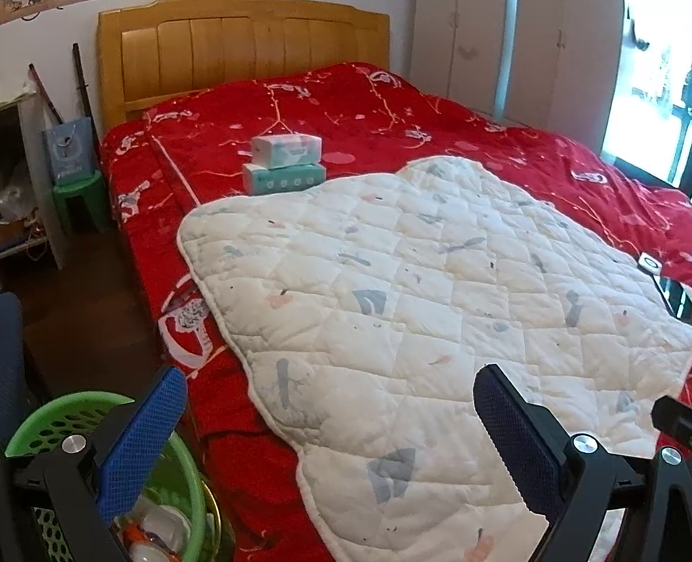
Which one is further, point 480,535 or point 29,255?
point 29,255

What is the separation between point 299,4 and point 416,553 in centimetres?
220.3

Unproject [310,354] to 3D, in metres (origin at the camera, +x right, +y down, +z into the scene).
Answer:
(-0.032, 0.068, 0.326)

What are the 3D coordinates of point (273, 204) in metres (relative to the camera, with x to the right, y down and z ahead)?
(-0.122, -0.128, 0.583)

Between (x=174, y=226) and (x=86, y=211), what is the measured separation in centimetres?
118.0

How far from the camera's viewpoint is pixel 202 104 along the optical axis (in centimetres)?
128.0

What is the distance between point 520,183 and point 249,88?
1189 millimetres

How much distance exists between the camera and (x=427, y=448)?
0.843 ft

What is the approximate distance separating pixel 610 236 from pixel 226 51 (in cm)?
177.8

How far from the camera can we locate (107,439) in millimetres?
66

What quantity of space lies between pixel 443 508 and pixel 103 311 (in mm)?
1236

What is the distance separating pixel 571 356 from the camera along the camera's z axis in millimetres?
344

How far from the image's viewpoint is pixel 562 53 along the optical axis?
4.634 feet

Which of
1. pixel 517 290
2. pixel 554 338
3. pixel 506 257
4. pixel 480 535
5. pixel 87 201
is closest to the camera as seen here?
pixel 480 535

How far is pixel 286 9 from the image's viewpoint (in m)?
1.518

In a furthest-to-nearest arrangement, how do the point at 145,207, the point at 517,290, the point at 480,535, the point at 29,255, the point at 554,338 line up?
the point at 29,255 → the point at 145,207 → the point at 517,290 → the point at 554,338 → the point at 480,535

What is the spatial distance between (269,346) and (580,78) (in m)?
2.067

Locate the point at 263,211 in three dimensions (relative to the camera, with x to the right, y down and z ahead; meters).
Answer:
(-0.132, -0.111, 0.559)

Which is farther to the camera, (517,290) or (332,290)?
(517,290)

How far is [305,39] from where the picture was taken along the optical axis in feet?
5.447

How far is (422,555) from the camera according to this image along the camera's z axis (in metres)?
0.204

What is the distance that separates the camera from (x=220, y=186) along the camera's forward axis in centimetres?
67.5

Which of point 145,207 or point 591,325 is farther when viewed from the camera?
point 145,207
